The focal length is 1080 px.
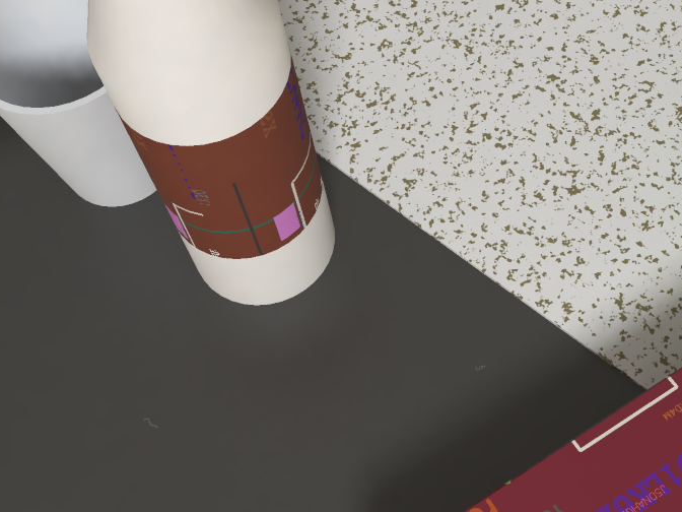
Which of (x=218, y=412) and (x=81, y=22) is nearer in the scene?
(x=218, y=412)

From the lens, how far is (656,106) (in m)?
0.46

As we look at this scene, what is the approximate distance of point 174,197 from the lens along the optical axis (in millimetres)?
374

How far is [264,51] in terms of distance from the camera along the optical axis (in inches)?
12.66

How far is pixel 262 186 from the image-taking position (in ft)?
1.20

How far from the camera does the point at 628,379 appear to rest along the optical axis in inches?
15.93

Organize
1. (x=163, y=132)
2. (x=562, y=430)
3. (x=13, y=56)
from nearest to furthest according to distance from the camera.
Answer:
(x=163, y=132) → (x=562, y=430) → (x=13, y=56)

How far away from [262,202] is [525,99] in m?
0.15

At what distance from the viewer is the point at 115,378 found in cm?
43.0

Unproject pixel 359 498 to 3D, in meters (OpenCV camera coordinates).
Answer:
(0.007, 0.089, 0.395)

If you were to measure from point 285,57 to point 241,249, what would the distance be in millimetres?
85

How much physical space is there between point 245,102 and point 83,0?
14.3 centimetres

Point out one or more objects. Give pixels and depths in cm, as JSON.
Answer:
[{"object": "cup", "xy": [53, 73], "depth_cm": 45.8}]

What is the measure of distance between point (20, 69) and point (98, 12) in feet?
0.48

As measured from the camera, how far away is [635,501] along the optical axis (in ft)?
1.13

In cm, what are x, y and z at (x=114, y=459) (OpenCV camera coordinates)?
(-8.7, 7.8, 41.4)

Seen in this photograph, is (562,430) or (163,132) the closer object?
(163,132)

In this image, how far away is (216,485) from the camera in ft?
1.33
